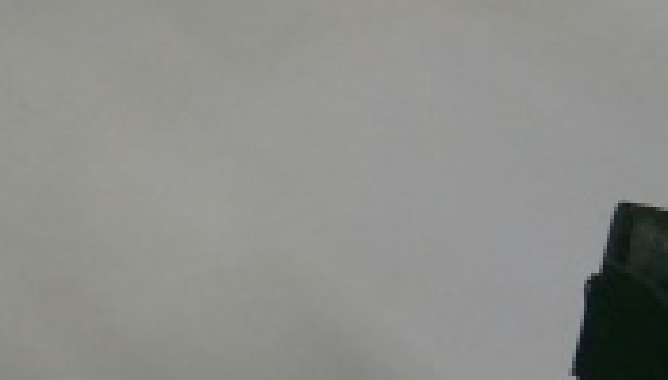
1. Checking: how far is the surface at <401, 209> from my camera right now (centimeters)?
The surface at <401, 209> sits about 23.7 cm away.
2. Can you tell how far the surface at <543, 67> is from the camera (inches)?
The camera is 11.4 in from the surface at <543, 67>.
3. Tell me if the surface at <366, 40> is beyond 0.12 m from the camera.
yes
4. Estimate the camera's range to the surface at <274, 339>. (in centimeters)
Looks like 20.1 cm.
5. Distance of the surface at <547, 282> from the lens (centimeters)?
Approximately 23.2 cm.
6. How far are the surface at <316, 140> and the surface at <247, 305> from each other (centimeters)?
They're about 6.1 cm apart.
